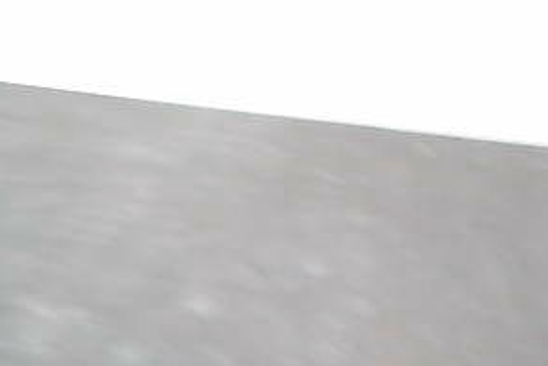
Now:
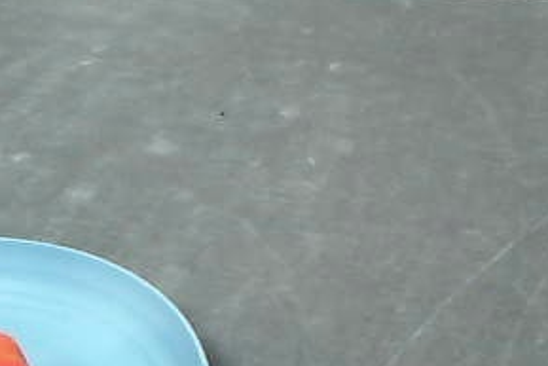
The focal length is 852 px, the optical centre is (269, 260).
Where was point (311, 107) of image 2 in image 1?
[335, 263]
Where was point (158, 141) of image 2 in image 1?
[198, 299]
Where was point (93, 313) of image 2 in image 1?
out of view
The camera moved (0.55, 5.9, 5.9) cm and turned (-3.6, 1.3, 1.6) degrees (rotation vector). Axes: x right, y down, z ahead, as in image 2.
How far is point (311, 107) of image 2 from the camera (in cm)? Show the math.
Match in image 1: (335, 263)
Lens distortion: small
Corrected for the turn = (335, 263) rotated by (3.6, -1.3, -1.6) degrees = (315, 208)
Parallax in y = 208 − 107 = 101 px
Pixels from centre = 208 − 260 = -52 px
Depth = (focal length × move down − pixels from centre × move ahead) ÷ parallax = (852 × 5.9 − (-52) × 5.9) ÷ 101 = (5026.8 − (-306.8)) ÷ 101 = 5333.6 ÷ 101 = 52.8 cm
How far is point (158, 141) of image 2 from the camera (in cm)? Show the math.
Match in image 1: (198, 299)
Lens distortion: small
Corrected for the turn = (198, 299) rotated by (3.6, -1.3, -1.6) degrees = (179, 248)
Parallax in y = 248 − 141 = 107 px
Pixels from centre = 248 − 260 = -12 px
Depth = (focal length × move down − pixels from centre × move ahead) ÷ parallax = (852 × 5.9 − (-12) × 5.9) ÷ 107 = (5026.8 − (-70.8)) ÷ 107 = 5097.6 ÷ 107 = 47.6 cm
